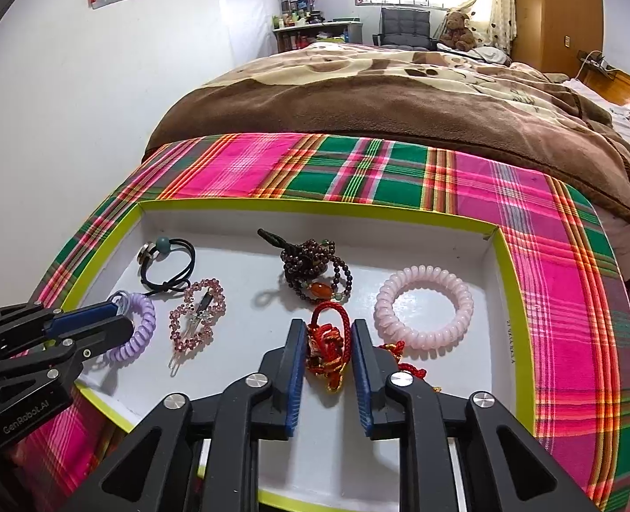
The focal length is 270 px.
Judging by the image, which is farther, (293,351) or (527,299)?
(527,299)

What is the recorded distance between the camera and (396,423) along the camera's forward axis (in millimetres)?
62

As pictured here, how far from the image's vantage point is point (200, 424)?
2.41 inches

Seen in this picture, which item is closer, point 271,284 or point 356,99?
point 271,284

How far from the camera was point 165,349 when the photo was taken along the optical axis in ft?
0.457

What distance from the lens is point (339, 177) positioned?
0.232 metres

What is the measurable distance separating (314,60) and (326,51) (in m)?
0.235

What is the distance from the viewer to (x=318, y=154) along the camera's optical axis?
0.264 m

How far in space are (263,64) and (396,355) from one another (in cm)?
106.0

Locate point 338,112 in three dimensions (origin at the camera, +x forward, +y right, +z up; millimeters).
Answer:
(543, 49, 320)

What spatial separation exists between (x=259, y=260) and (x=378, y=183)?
119 millimetres

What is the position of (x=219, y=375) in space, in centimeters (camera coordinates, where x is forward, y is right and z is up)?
(12.7, -5.1, -6.3)

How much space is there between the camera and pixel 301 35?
1928 mm

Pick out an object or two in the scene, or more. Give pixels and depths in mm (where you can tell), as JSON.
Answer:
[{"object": "tray", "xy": [502, 273], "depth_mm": 121}, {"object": "pink coil bracelet", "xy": [424, 301]}, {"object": "dark bead bracelet", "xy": [315, 264]}, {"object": "rhinestone hair clip", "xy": [197, 317], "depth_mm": 148}, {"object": "red knotted cord", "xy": [328, 339]}, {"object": "black hair tie", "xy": [171, 262]}]

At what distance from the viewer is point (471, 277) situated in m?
0.145

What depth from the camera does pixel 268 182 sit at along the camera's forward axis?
0.242 m

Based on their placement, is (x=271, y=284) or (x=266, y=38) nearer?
(x=271, y=284)

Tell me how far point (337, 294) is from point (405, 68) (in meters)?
0.915
